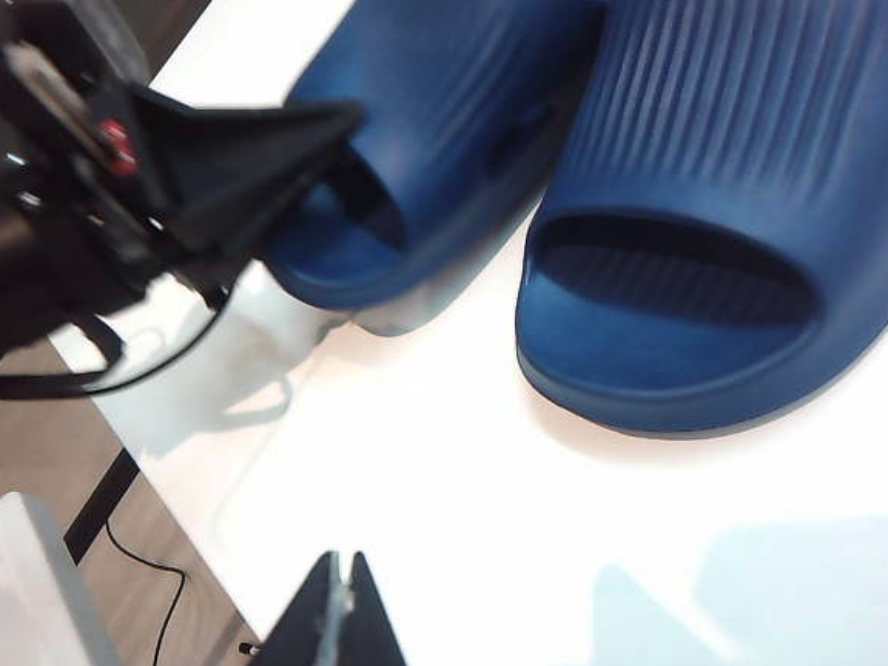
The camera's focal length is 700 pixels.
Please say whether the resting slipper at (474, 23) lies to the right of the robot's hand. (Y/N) Y.
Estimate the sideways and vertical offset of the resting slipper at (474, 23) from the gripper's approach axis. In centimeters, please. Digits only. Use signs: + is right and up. (2.8, 3.3)
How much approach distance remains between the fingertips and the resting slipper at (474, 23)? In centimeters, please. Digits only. 20.2
